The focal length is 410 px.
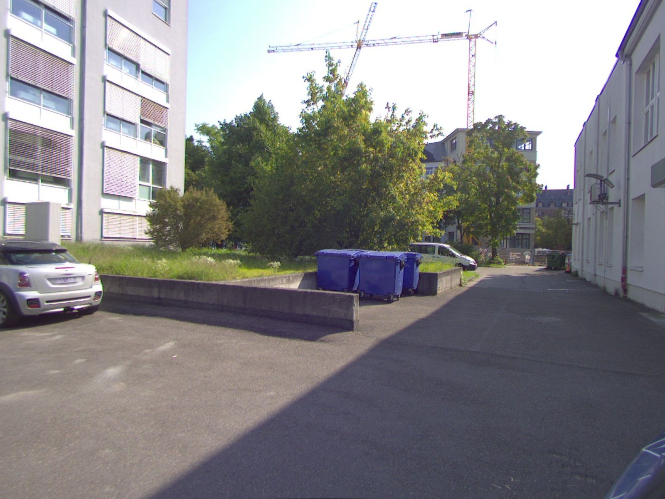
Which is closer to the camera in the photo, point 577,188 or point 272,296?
point 272,296

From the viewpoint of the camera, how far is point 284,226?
16.7 metres

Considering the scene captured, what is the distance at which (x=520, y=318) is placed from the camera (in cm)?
934

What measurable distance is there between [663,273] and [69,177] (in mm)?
21854

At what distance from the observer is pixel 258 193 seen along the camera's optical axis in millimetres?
16967

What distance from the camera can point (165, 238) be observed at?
18442 mm

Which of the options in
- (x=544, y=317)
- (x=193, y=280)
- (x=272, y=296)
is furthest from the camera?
(x=544, y=317)

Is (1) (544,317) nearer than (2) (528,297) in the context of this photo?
Yes

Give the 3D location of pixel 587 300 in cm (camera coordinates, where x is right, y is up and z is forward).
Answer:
(796, -152, 1310)

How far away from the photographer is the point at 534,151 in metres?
69.3

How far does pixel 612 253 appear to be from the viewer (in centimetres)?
1729

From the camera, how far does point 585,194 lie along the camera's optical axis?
24.3 meters

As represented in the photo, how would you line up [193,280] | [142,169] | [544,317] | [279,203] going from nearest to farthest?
[193,280] → [544,317] → [279,203] → [142,169]

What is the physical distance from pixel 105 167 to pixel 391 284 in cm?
1588

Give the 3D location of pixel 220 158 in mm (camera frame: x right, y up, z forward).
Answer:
(-8761, 6809, 31957)

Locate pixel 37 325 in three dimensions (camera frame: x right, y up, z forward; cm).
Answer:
(-493, -122, 680)

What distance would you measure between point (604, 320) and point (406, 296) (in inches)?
195

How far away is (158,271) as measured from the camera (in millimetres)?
9147

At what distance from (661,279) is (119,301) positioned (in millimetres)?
13751

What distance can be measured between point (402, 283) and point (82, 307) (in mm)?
7768

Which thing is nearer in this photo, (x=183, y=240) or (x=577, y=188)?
(x=183, y=240)

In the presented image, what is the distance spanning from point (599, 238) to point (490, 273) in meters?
6.95

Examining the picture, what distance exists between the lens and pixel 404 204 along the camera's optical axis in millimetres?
15929
